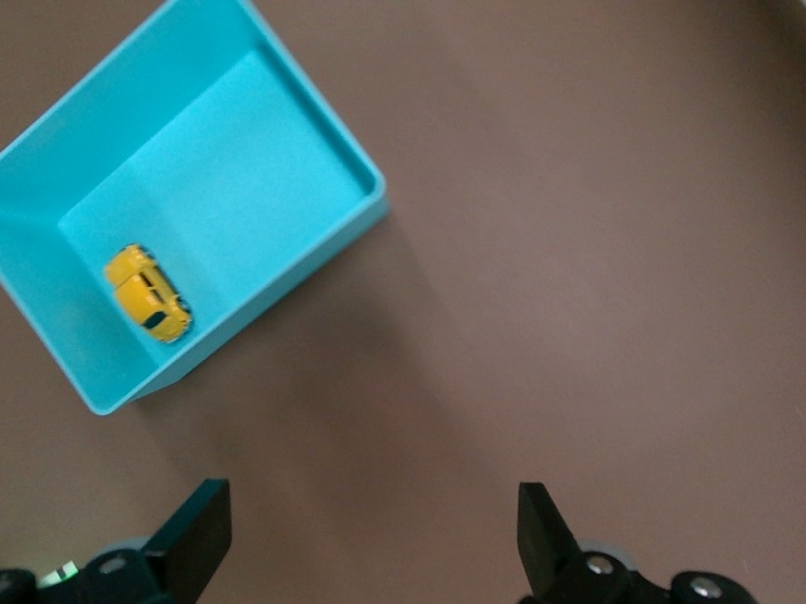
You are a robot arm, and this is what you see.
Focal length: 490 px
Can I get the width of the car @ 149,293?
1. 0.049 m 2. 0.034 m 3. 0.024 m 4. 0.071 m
1. 0.049 m
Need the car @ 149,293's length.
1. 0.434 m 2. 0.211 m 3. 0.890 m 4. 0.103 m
4. 0.103 m
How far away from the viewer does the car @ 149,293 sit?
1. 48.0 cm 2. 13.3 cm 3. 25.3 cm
1. 48.0 cm
